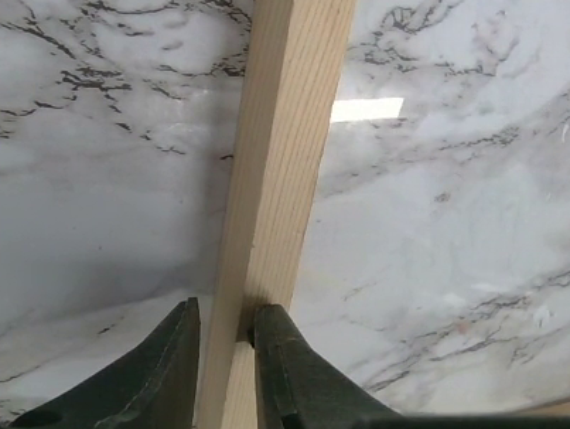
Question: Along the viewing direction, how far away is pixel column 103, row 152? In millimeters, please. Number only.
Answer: 131

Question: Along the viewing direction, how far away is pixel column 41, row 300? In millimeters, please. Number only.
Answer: 141

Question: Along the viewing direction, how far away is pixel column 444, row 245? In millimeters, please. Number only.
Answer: 198

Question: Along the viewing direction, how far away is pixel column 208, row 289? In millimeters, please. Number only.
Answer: 163

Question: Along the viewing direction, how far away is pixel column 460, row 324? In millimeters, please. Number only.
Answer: 225

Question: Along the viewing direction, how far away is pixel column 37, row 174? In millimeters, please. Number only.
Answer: 127

